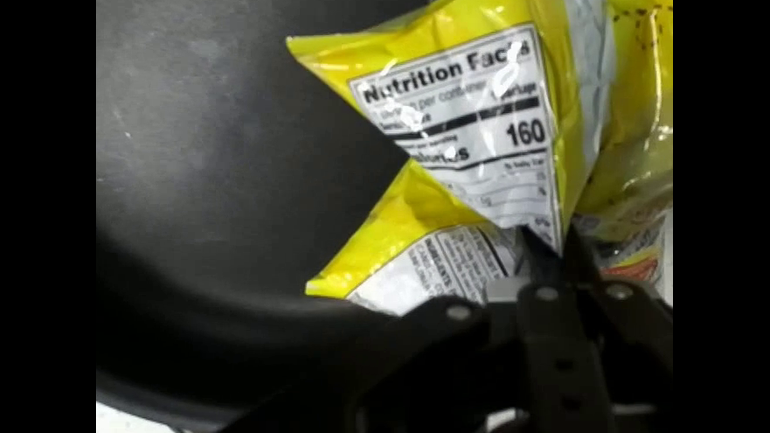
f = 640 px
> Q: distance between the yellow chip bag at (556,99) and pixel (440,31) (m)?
0.030 m.
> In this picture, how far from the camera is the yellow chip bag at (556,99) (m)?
0.139 m.
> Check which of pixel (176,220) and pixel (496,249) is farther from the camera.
Pixel (176,220).
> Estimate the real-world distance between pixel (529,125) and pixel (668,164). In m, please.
0.036 m.
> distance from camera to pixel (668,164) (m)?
0.147 m.
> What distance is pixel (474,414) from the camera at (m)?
0.123 m.
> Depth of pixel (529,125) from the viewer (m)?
0.142 m.
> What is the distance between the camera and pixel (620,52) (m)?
0.139 m.
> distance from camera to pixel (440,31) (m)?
0.141 m.
